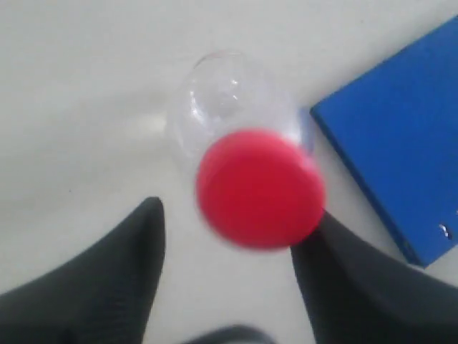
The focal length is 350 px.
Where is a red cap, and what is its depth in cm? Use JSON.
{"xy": [260, 185], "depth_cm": 9.3}
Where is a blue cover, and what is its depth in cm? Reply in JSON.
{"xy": [390, 123], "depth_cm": 31.5}
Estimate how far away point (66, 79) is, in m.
0.333
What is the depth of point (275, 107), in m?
0.336
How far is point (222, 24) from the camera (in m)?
0.353
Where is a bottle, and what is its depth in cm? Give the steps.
Position in the image: (256, 125)
Edges: (188, 174), (310, 126)
Size in the image = sqrt((310 - 188)**2 + (174 - 126)**2) = 131 px
Actual size ~ 12.3 cm
Depth = focal length * actual size / size in the image = 350 * 12.3 / 131 = 32.9 cm
